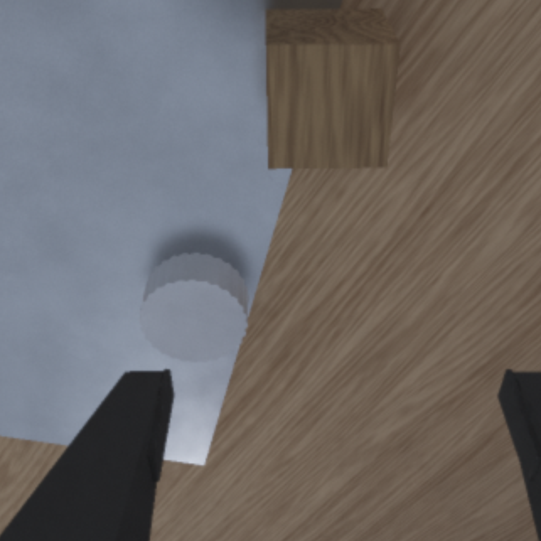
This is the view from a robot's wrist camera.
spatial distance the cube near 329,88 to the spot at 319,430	0.215 meters
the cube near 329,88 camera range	0.208 meters
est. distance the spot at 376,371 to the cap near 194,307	0.110 meters
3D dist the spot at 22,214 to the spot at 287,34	0.142 meters
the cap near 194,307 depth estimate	0.284 meters
